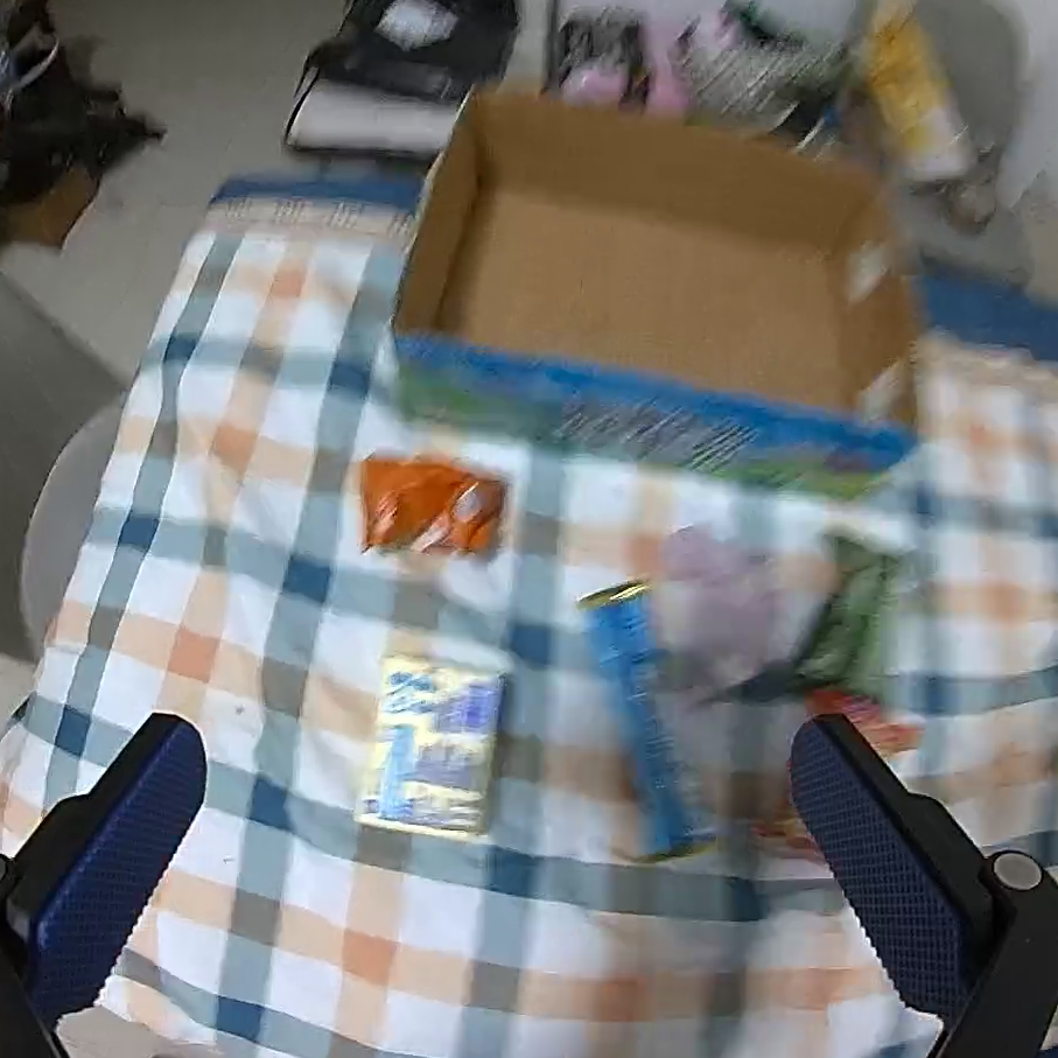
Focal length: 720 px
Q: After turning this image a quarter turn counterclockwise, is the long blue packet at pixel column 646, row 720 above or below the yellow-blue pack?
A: above
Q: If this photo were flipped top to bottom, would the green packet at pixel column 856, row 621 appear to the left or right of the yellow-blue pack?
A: right
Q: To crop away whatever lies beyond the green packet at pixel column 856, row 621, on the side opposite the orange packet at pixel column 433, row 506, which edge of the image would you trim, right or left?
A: right
